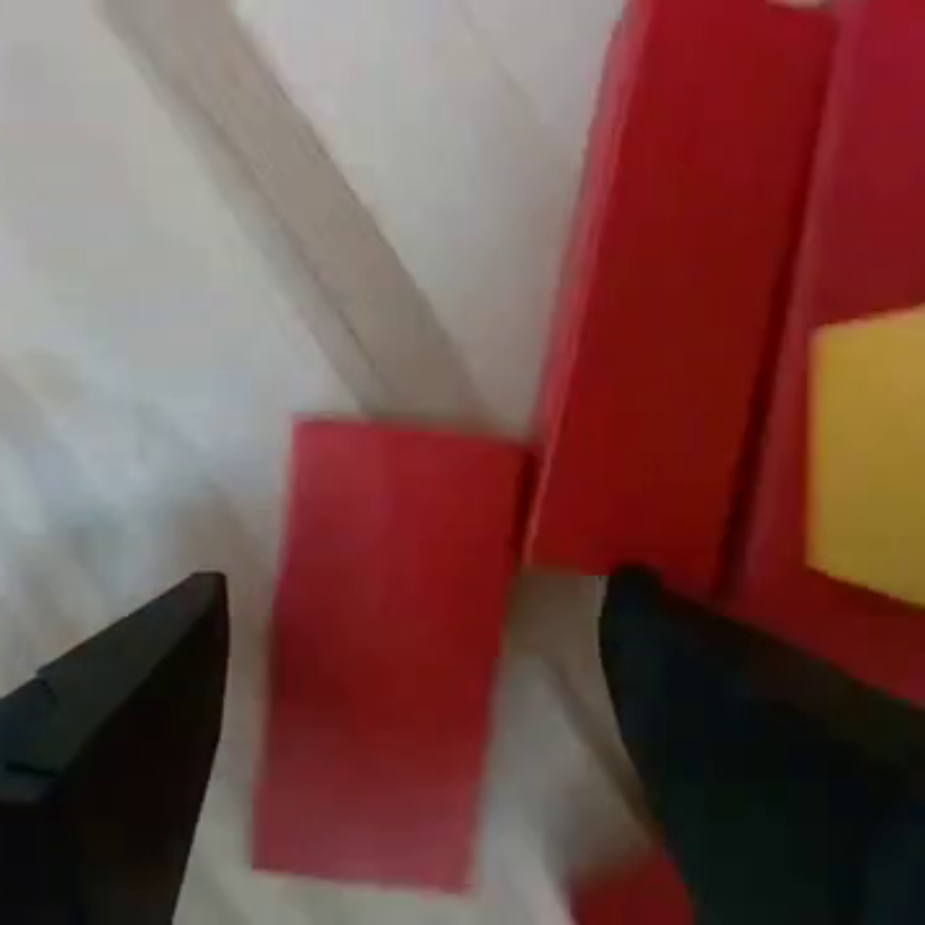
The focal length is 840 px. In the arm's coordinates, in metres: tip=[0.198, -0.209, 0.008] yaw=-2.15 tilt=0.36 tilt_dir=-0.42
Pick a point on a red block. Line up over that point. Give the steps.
Red block: pixel (381, 641)
Spot straight below the gripper: (418, 615)
Gap right in the picture ≈ -0.004 m
Gap up in the picture ≈ -0.001 m
Picture right, in the arm's axes = (cos(yaw), sin(yaw)) = (cos(-2.15), sin(-2.15)) = (-0.547, -0.837)
Picture up, in the arm's axes = (-sin(yaw), cos(yaw)) = (0.837, -0.547)
Move = gap right × picture right + gap up × picture up = -0.004 × (-0.547, -0.837) + (-0.001) × (0.837, -0.547) = (0.001, 0.004) m
Target = tip + move = (0.198, -0.209) + (0.001, 0.004) = (0.199, -0.205) m
Length of the move = √(0.001² + 0.004²) = 0.004 m
Lined up before the move (within 0.02 m)? 0.004 < 0.02, so yes
